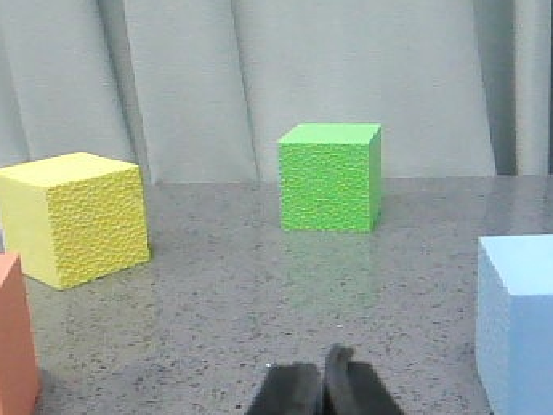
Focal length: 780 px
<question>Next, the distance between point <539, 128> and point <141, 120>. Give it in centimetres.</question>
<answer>32.3 centimetres</answer>
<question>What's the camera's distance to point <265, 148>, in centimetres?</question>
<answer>65.4 centimetres</answer>
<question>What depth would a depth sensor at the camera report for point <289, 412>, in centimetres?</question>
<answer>9.9 centimetres</answer>
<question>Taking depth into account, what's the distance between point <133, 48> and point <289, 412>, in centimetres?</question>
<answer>55.0 centimetres</answer>
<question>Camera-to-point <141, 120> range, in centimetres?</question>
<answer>65.1 centimetres</answer>
